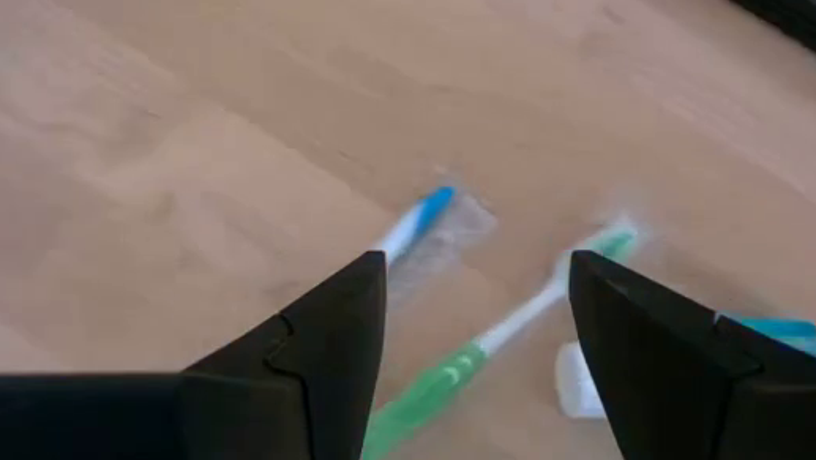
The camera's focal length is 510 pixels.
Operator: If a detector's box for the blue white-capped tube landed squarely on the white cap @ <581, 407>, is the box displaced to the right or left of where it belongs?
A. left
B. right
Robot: B.
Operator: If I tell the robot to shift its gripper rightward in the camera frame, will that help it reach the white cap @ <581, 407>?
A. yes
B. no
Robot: A.
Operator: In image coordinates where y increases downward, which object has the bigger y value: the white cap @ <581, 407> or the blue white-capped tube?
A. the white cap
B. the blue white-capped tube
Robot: A.
